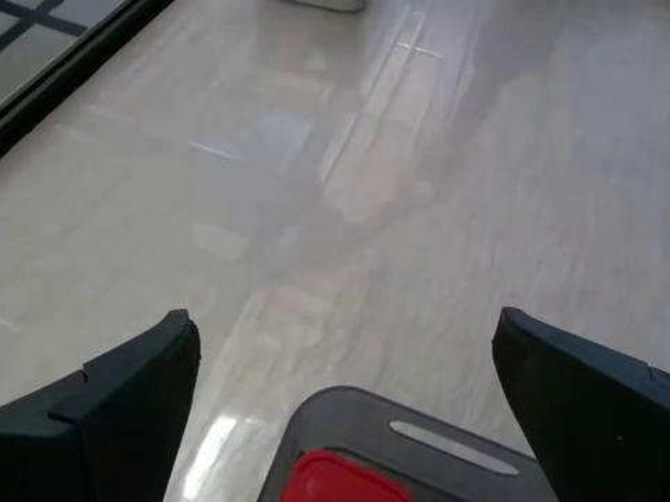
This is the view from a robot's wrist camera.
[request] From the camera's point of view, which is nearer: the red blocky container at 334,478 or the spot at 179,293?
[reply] the red blocky container at 334,478
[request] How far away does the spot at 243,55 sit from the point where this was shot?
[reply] roughly 42.9 centimetres
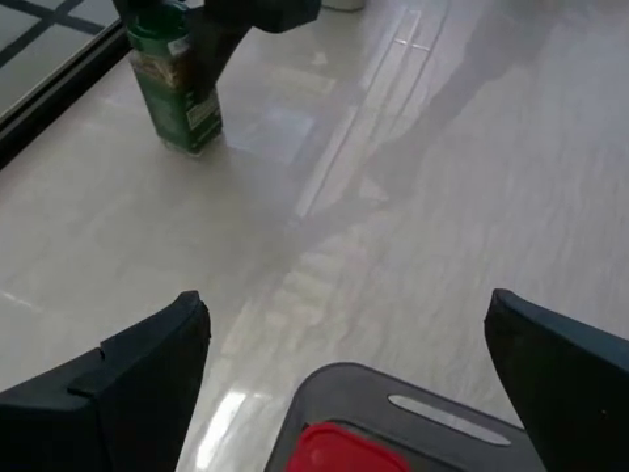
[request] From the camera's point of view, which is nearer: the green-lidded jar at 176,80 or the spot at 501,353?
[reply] the spot at 501,353
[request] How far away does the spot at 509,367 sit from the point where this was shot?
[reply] roughly 9.5 centimetres
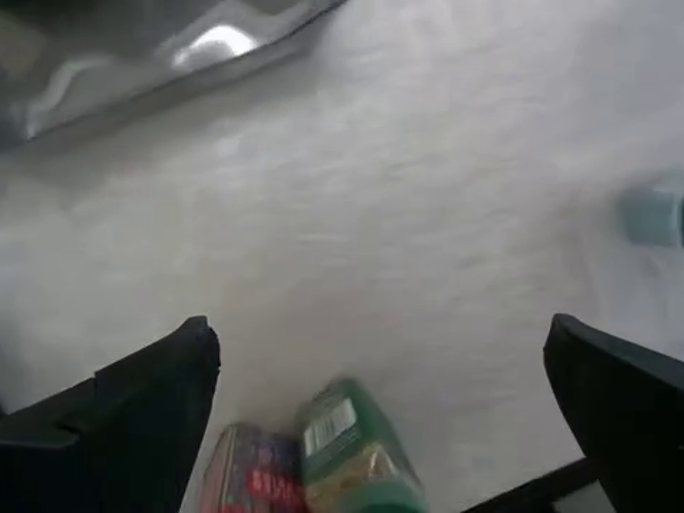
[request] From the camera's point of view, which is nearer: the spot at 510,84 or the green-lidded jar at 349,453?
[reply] the green-lidded jar at 349,453
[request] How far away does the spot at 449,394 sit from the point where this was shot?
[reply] roughly 29.0 centimetres
